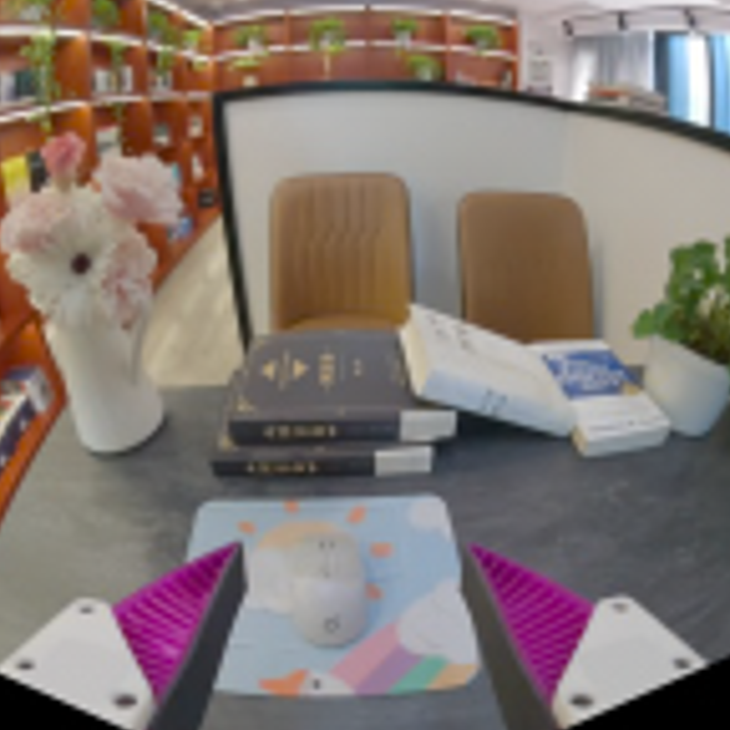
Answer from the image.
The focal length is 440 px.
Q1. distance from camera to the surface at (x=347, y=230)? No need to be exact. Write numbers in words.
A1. One hundred twenty-five centimetres

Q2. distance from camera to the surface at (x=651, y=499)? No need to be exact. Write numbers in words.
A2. Forty-one centimetres

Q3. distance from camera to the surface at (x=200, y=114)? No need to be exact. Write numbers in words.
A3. Three hundred sixty-eight centimetres

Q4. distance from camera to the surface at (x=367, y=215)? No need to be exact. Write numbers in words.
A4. One hundred twenty-three centimetres

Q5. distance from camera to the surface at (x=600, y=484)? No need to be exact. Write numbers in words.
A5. Forty-four centimetres

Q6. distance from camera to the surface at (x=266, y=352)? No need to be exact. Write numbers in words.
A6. Fifty-four centimetres

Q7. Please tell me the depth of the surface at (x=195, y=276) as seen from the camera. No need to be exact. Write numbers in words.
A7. Three hundred seventeen centimetres

